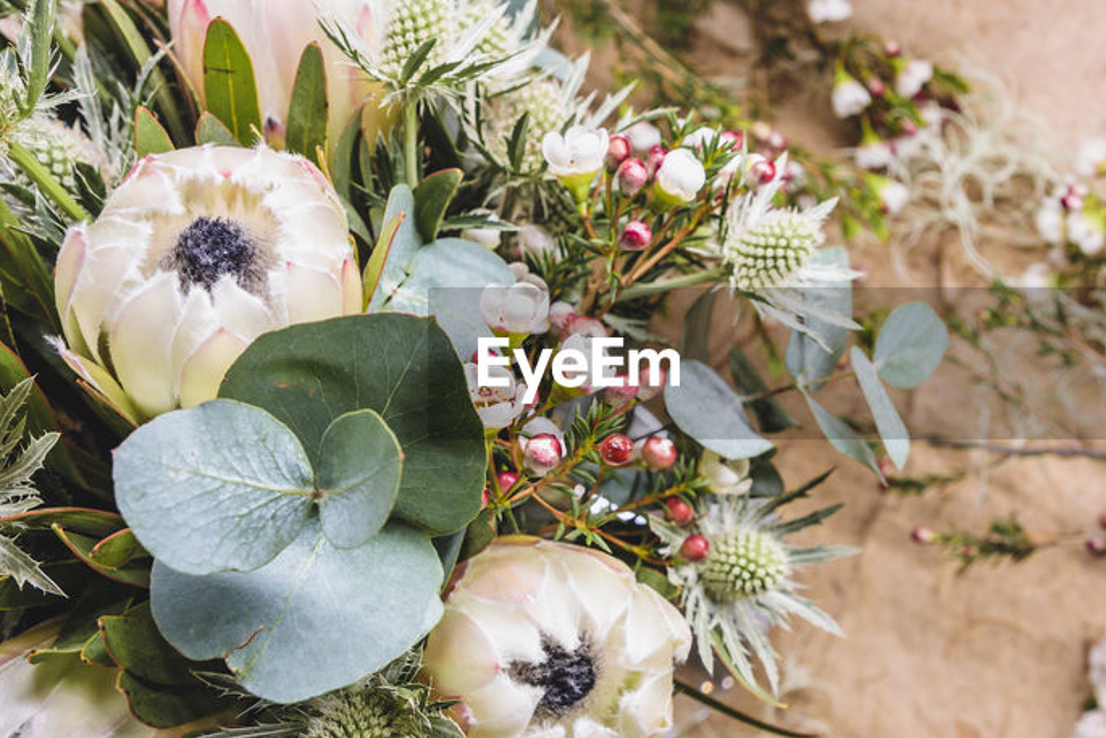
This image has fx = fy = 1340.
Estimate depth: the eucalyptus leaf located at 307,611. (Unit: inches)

10.4 in

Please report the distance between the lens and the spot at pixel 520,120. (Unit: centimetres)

33.0 cm

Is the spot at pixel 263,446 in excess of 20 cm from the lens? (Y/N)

Y

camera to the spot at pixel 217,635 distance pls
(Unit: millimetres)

259 mm

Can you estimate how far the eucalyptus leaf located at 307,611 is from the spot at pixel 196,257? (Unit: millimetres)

73 mm

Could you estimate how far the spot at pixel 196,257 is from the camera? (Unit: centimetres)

26.4 cm

